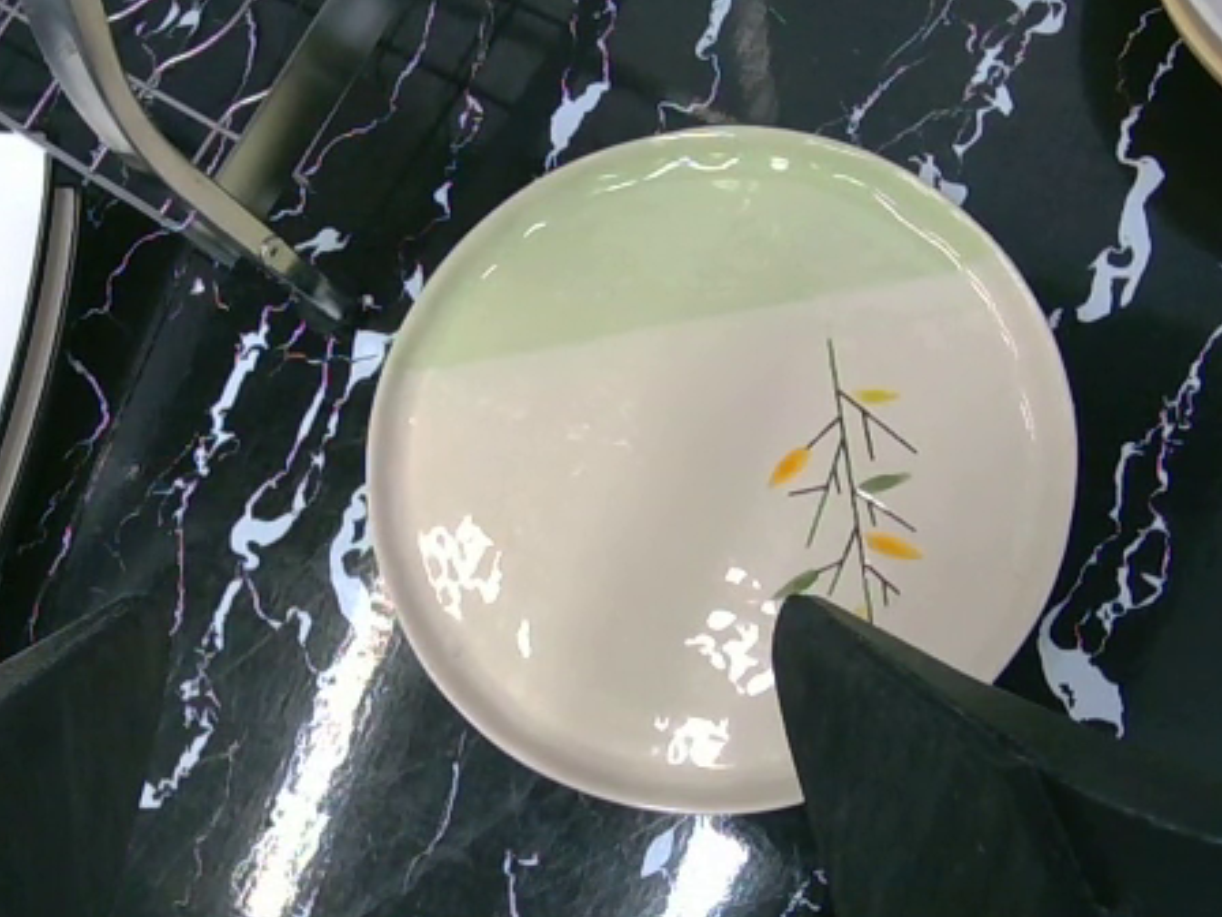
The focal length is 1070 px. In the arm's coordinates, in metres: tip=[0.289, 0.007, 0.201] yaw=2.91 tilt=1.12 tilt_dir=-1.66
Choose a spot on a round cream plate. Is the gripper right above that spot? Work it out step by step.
Round cream plate: pixel (726, 375)
Spot straight below the gripper: (656, 680)
Offset right in the image ≈ 0.026 m
Offset up in the image ≈ 0.093 m
Image right, in the arm's axes = (cos(yaw), sin(yaw)) = (cos(2.91), sin(2.91)) = (-0.973, 0.230)
Image up, in the arm's axes = (-sin(yaw), cos(yaw)) = (-0.230, -0.973)
Move = offset right × image right + offset up × image up = 0.026 × (-0.973, 0.230) + 0.093 × (-0.230, -0.973) = (-0.047, -0.085) m
Target = tip + move = (0.289, 0.007) + (-0.047, -0.085) = (0.242, -0.078) m
Distance to move = √((-0.047)² + (-0.085)²) = 0.097 m
Lined up (within 0.02 m)? 0.097 ≥ 0.02, so no
